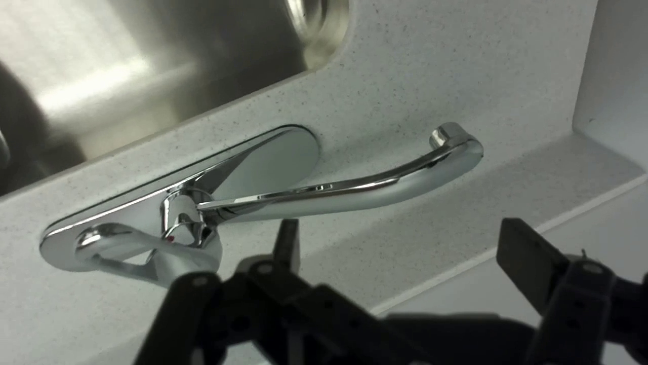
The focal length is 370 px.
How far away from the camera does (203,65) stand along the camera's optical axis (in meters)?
0.406

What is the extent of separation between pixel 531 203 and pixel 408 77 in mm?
208

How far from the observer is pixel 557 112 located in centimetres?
43.5

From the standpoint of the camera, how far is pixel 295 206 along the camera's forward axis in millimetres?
258

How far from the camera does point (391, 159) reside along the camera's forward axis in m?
0.390

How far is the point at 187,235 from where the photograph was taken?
10.47 inches

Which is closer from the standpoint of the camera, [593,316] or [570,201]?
[593,316]

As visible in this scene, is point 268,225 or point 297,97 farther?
point 268,225

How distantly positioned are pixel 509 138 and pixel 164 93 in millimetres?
393

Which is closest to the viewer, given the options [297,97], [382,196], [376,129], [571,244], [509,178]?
[382,196]

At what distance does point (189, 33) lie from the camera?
0.394 metres

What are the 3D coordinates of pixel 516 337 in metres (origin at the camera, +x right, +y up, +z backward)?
(0.045, -0.037, -0.089)

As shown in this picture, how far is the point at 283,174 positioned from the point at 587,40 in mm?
343

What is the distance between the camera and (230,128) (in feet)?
1.022

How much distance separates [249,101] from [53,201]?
0.576ft

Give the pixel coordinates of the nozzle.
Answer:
(354, 194)

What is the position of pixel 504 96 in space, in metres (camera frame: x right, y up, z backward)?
(0.188, 0.092, -0.391)

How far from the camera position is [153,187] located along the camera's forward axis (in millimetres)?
310
